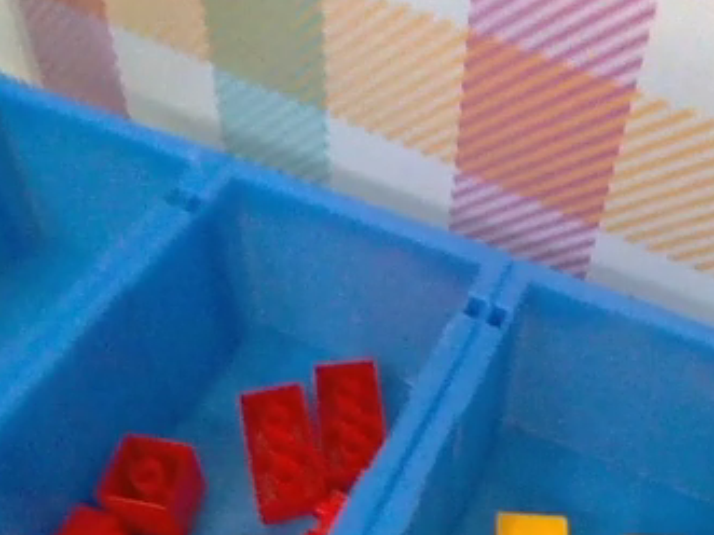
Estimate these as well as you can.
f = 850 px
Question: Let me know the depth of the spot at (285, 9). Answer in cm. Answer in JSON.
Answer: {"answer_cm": 47.4}

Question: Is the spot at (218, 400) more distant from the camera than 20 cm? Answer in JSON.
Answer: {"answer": true}

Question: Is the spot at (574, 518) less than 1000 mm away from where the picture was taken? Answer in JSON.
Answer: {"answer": true}

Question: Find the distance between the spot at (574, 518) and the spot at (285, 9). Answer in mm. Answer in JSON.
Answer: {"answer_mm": 310}

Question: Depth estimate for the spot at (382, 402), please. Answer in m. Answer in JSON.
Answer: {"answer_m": 0.440}

